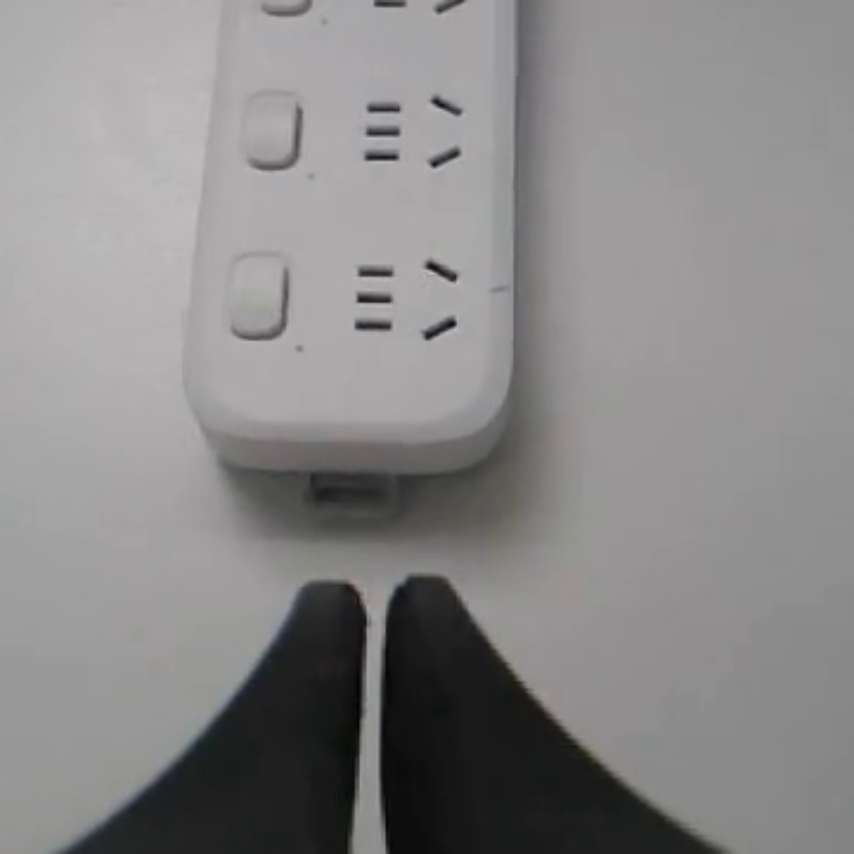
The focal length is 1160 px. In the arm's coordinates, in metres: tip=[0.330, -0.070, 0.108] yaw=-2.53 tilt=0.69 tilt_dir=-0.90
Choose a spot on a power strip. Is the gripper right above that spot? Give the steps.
Power strip: pixel (351, 334)
Spot straight below the gripper: (404, 756)
Gap right in the picture ≈ -0.011 m
Gap up in the picture ≈ 0.083 m
Picture right, in the arm's axes = (cos(yaw), sin(yaw)) = (cos(-2.53), sin(-2.53)) = (-0.819, -0.574)
Picture up, in the arm's axes = (-sin(yaw), cos(yaw)) = (0.574, -0.819)
Move = gap right × picture right + gap up × picture up = -0.011 × (-0.819, -0.574) + 0.083 × (0.574, -0.819) = (0.057, -0.062) m
New position = tip + move = (0.330, -0.070) + (0.057, -0.062) = (0.387, -0.132) m
Length of the move = √(0.057² + (-0.062)²) = 0.084 m
Lined up (within 0.02 m)? 0.084 ≥ 0.02, so no
